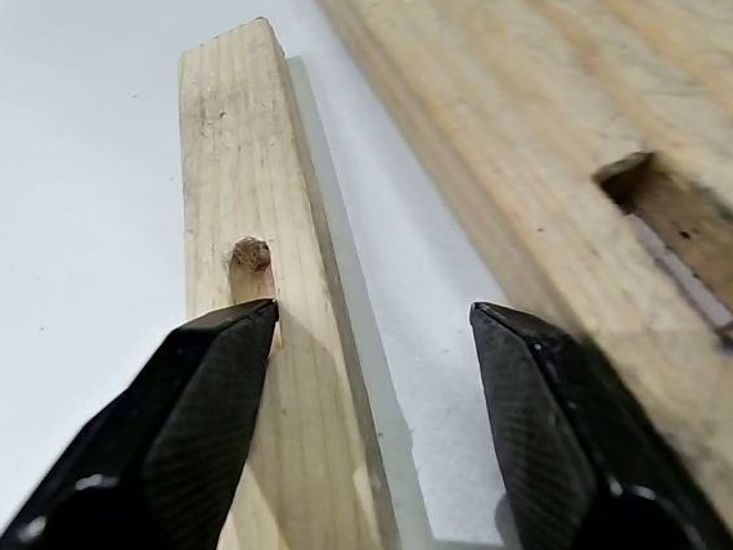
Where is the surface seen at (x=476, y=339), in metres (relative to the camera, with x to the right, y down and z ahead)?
(0.028, 0.016, 0.095)

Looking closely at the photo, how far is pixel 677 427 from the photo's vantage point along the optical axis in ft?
0.194

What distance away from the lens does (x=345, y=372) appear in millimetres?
88

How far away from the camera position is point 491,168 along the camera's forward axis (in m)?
0.091

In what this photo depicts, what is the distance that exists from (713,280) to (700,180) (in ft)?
0.070

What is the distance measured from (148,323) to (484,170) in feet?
0.372

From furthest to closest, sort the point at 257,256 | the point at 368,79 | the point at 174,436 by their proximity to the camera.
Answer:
the point at 368,79 → the point at 257,256 → the point at 174,436

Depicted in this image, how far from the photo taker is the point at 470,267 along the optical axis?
0.109m

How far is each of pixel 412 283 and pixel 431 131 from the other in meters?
0.043

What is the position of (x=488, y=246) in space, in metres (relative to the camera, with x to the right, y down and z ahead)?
(0.031, -0.007, 0.099)

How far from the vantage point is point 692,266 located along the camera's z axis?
0.083 m

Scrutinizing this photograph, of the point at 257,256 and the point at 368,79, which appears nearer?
the point at 257,256

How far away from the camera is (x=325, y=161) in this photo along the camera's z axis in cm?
14.3

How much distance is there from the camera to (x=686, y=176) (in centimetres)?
7.8

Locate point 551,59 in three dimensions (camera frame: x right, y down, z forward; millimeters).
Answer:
(47, -54, 100)

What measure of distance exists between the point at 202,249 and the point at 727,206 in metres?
0.124

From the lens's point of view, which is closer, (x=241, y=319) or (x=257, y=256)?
(x=241, y=319)

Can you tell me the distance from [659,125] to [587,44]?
0.031 m

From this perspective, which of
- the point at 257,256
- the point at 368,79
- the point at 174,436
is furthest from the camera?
the point at 368,79

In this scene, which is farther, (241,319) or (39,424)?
(39,424)

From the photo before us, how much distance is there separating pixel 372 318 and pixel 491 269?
3.6cm

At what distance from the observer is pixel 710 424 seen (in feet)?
0.194

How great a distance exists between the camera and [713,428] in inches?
2.32
